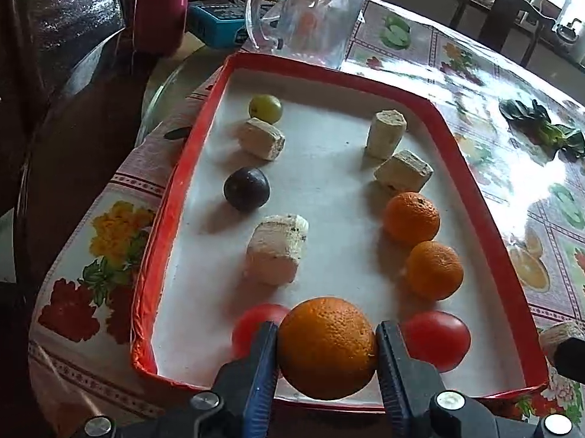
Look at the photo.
Prompt: Pulled directly away from the camera, would the orange at column 327, row 348 lead the way ahead of the maroon flask at column 162, row 2?
Response: no

Prompt: Would recording the width of the orange at column 327, row 348 in place of the width of the maroon flask at column 162, row 2 overestimate or underestimate the true width of the maroon flask at column 162, row 2?
Response: underestimate

Prompt: Would the maroon flask at column 162, row 2 need a longer hook than the orange at column 327, row 348 to pull it in to the camera?
Response: yes

Prompt: If this photo were cut into a left photo and a right photo, which one, right or left, would the maroon flask at column 162, row 2 mostly fit into?
Response: left

Prompt: If an opening were sized for the orange at column 327, row 348 but the maroon flask at column 162, row 2 needed to pass through, would it be too wide or too narrow?
Response: too narrow

Prompt: If a zoomed-in crop is centered on the maroon flask at column 162, row 2 and I want it on the orange at column 327, row 348 instead, which way do I slide the crop, right or left?
Response: right

